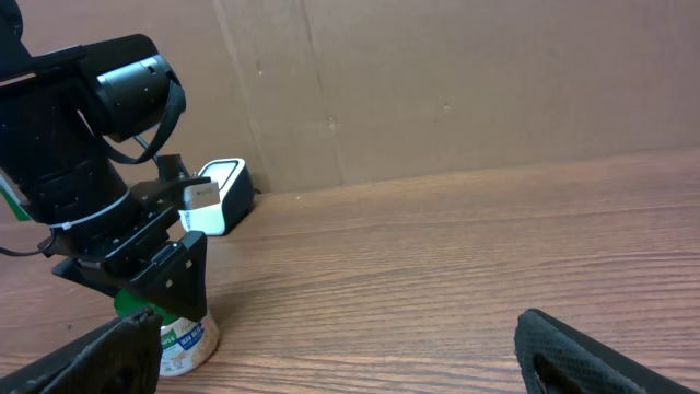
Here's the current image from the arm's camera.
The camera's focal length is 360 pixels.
### How far ahead of the fingertips, in the direction they point, is the jar?
16.3 cm.

### does the tool need to go right to center on the jar
Reply YES or NO.
NO.

